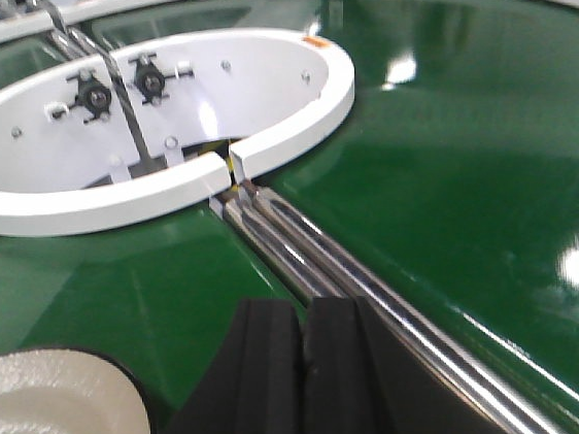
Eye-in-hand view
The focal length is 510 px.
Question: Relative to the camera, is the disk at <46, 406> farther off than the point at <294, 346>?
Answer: Yes.

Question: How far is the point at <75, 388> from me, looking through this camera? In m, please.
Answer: 0.369 metres.

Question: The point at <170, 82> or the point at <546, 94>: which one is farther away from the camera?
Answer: The point at <170, 82>.

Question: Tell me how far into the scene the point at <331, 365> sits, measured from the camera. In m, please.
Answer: 0.095 metres.

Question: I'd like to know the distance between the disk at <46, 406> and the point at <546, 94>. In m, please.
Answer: 0.686 metres.

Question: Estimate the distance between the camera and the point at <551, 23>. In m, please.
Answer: 0.899 metres.

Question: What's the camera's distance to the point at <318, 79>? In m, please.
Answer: 0.862 metres.

